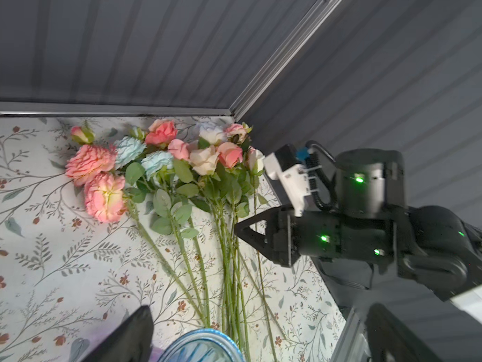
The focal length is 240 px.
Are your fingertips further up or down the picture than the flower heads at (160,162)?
The fingertips are further down in the picture.

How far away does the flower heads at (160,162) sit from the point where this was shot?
Depth: 46.0 cm.

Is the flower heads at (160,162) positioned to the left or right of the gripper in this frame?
left

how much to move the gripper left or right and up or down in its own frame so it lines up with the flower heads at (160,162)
Move the gripper 18.9 cm left and 8.5 cm down.

